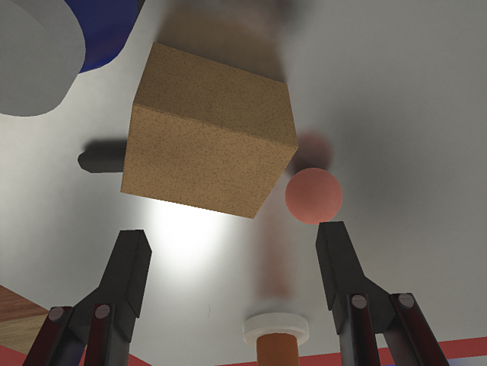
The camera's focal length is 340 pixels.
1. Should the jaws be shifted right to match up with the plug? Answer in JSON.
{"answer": false}
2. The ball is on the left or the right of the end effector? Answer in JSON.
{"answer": "right"}
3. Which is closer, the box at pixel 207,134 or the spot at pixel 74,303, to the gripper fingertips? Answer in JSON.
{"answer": "box"}
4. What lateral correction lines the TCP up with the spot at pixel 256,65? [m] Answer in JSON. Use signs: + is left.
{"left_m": -0.014}
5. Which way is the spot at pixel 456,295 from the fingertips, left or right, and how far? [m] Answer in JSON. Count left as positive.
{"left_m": -0.266}
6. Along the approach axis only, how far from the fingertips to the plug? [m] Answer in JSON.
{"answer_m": 0.088}
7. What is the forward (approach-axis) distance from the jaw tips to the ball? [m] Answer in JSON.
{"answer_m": 0.066}
